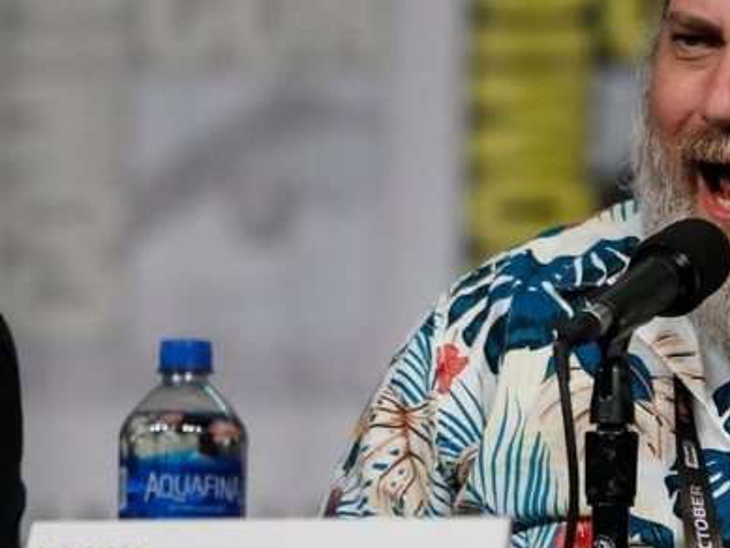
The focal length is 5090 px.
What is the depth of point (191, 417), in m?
5.957
